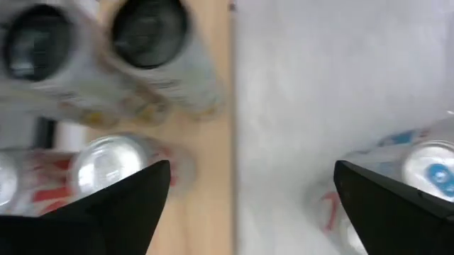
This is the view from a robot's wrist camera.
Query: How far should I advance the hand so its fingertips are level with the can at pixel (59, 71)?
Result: 5.1 cm
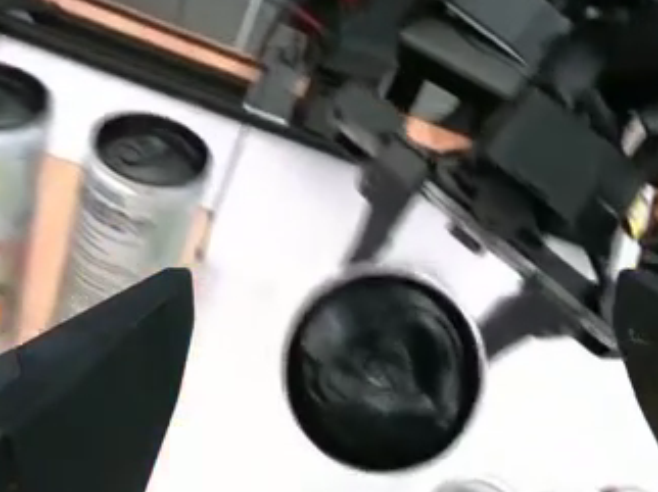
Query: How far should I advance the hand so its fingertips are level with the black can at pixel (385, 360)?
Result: 6.6 cm
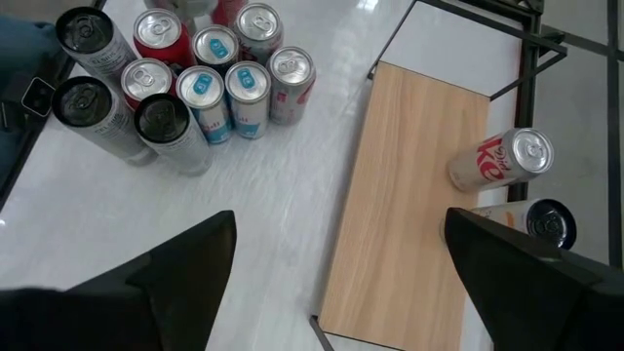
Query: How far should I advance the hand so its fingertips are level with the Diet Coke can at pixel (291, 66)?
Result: 31.8 cm
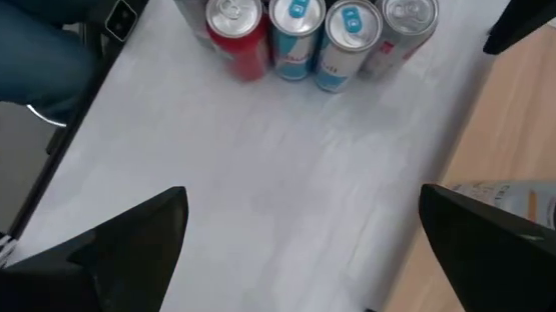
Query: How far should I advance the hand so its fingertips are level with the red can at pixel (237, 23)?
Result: 23.8 cm
